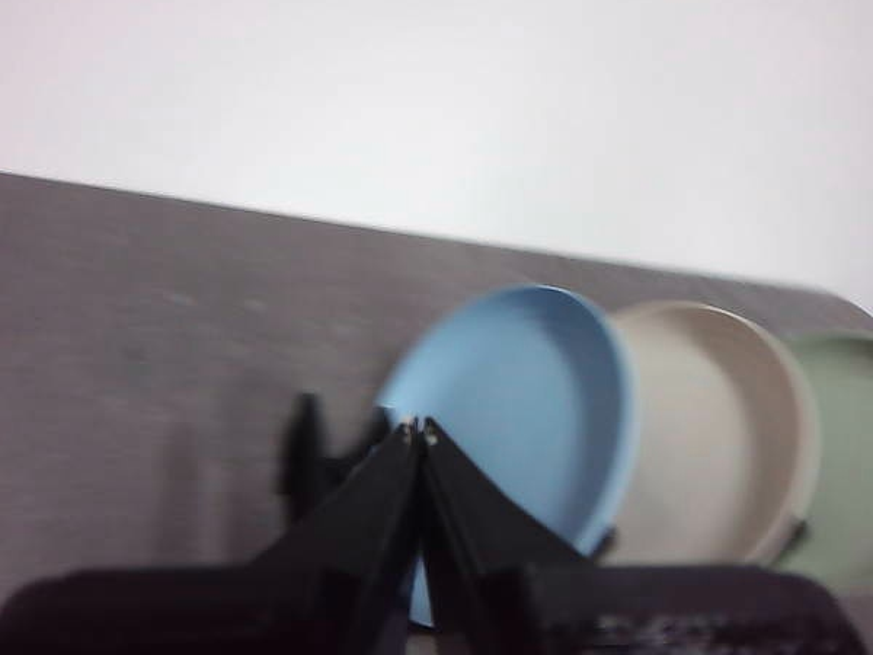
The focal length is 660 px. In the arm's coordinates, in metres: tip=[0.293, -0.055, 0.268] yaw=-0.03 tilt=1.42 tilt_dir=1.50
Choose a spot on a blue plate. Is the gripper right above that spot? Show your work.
Blue plate: at (521, 374)
Spot straight below the gripper: below the image
Error right in the image ≈ 0.098 m
Error up in the image ≈ 0.226 m
Image right, in the arm's axes = (cos(yaw), sin(yaw)) = (cos(-0.03), sin(-0.03)) = (1.000, -0.030)
Image up, in the arm's axes = (-sin(yaw), cos(yaw)) = (0.030, 1.000)
Move = error right × image right + error up × image up = 0.098 × (1.000, -0.030) + 0.226 × (0.030, 1.000) = (0.105, 0.223) m
Target = tip + move = (0.293, -0.055) + (0.105, 0.223) = (0.398, 0.168) m
Distance to move = √(0.105² + 0.223²) = 0.246 m
Lined up (within 0.02 m)? 0.246 ≥ 0.02, so no
